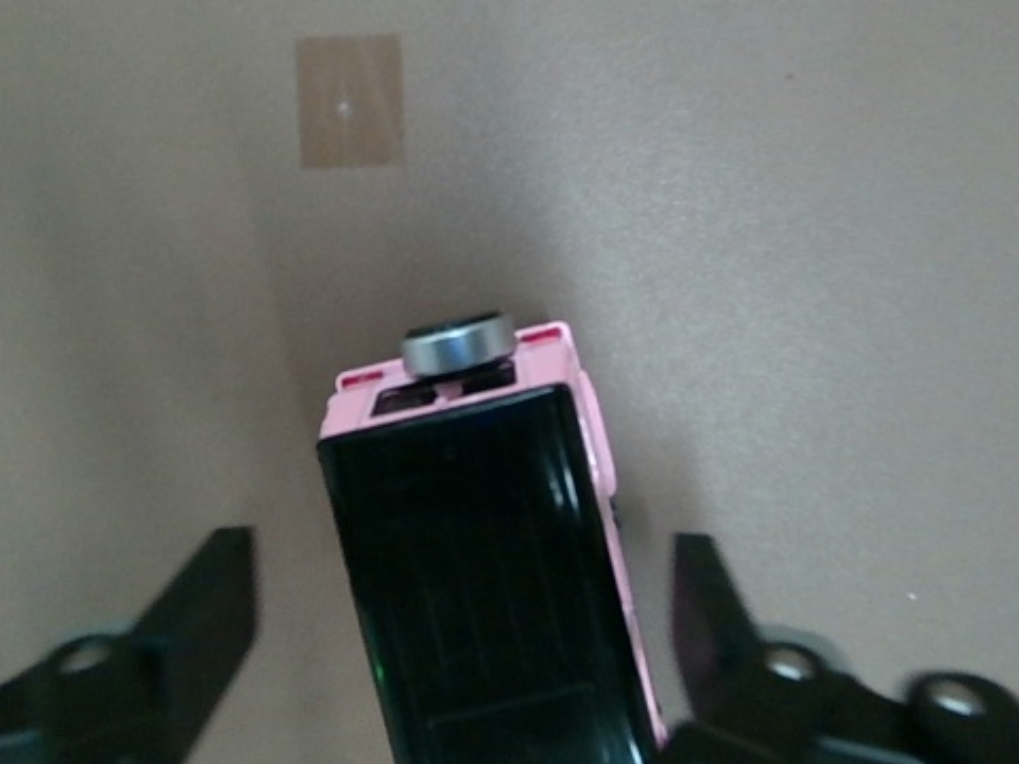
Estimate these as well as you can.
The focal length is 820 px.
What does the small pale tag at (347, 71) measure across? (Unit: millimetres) 23 millimeters.
